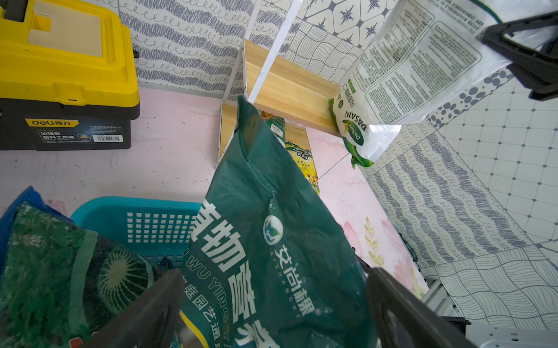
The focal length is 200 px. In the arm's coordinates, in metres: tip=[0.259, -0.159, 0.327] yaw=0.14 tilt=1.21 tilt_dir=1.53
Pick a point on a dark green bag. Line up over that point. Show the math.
Dark green bag: pixel (272, 241)
Where the gripper would land: (232, 303)
Error right in the picture ≈ 0.007 m
Error up in the picture ≈ 0.026 m
Picture right, in the arm's axes = (cos(yaw), sin(yaw)) = (cos(0.14), sin(0.14)) = (0.990, 0.140)
Picture up, in the arm's axes = (-sin(yaw), cos(yaw)) = (-0.140, 0.990)
Move = error right × picture right + error up × picture up = 0.007 × (0.990, 0.140) + 0.026 × (-0.140, 0.990) = (0.003, 0.027) m
Goal = tip + move = (0.259, -0.159) + (0.003, 0.027) = (0.262, -0.132) m
Distance to move = √(0.003² + 0.027²) = 0.027 m
Lined up already (within 0.02 m)? 0.027 ≥ 0.02, so no
